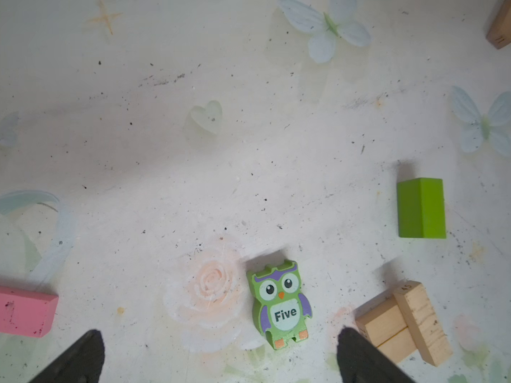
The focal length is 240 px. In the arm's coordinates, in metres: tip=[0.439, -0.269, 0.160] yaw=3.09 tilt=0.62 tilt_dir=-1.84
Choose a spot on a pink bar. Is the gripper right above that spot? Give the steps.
Pink bar: pixel (2, 309)
Where the gripper would land: (196, 284)
Error right in the image ≈ -0.155 m
Error up in the image ≈ -0.013 m
Image right, in the arm's axes = (cos(yaw), sin(yaw)) = (cos(3.09), sin(3.09)) = (-0.999, 0.052)
Image up, in the arm's axes = (-sin(yaw), cos(yaw)) = (-0.052, -0.999)
Move = error right * image right + error up * image up = -0.155 * (-0.999, 0.052) + (-0.013) * (-0.052, -0.999) = (0.156, 0.005) m
Goal = tip + move = (0.439, -0.269) + (0.156, 0.005) = (0.595, -0.264) m
Length of the move = sqrt(0.156^2 + 0.005^2) = 0.156 m
Lined up (within 0.02 m)? 0.156 >= 0.02, so no
